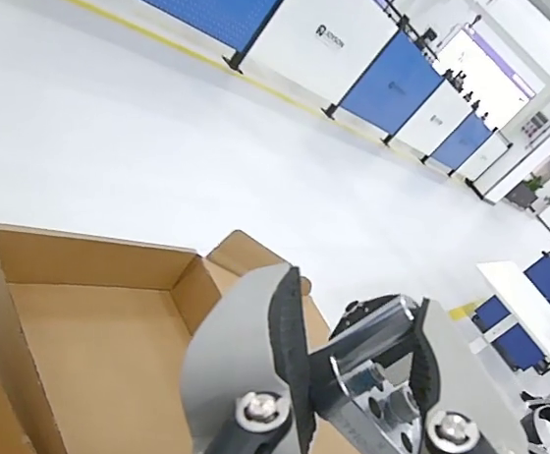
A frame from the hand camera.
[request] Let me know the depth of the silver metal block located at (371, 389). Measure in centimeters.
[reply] I'd estimate 12.2 cm.
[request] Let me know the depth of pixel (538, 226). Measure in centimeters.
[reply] I'd estimate 699.6 cm.
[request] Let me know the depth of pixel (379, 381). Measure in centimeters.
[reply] I'd estimate 12.3 cm.
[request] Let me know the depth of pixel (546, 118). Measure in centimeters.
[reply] I'd estimate 633.5 cm.
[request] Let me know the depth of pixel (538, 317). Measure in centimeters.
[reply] I'd estimate 206.5 cm.
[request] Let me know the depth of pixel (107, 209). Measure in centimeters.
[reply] I'd estimate 174.8 cm.
